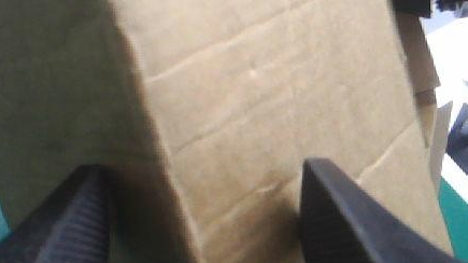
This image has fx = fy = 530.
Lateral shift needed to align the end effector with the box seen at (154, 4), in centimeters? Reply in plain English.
Centering the tool tip on the box seen at (154, 4) calls for a sideways translation of 1 centimeter left.
